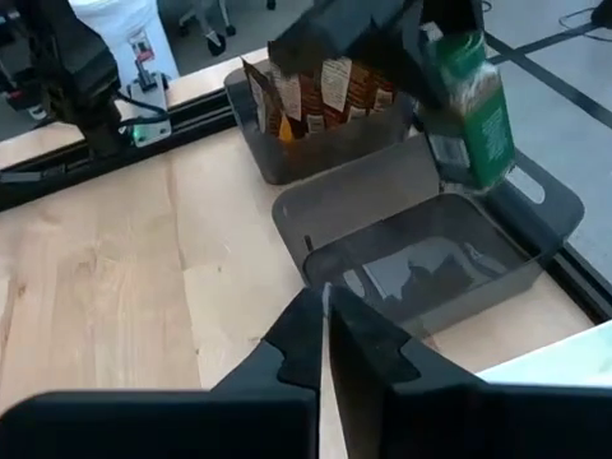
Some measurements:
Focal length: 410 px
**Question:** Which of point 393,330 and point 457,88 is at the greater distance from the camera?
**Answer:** Point 457,88

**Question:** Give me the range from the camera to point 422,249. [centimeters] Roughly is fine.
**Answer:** 39 cm

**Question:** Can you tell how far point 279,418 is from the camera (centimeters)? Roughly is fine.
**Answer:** 4 cm

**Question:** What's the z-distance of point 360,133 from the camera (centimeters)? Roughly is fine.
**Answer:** 46 cm

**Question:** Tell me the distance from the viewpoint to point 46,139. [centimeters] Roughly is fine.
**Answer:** 63 cm

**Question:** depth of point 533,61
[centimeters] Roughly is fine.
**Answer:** 194 cm

